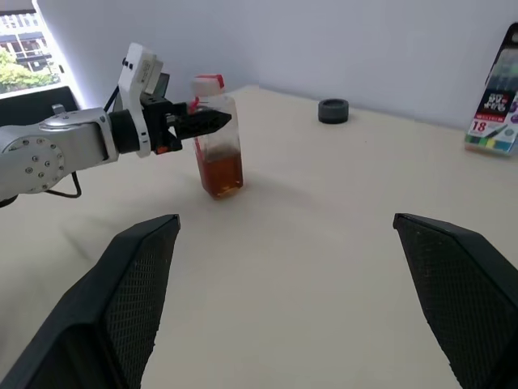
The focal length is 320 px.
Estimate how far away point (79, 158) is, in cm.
33.1
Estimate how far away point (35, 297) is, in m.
0.333
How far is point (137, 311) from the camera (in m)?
0.069
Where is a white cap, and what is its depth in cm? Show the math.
Location: (205, 85)
Edge pixels: (192, 85), (223, 85)
Size in the image = 223 − 192 = 31 px
Real size ≈ 3.8 cm
Distance = focal length × real size ÷ size in the image = 320 × 3.8 ÷ 31 = 39.2 cm
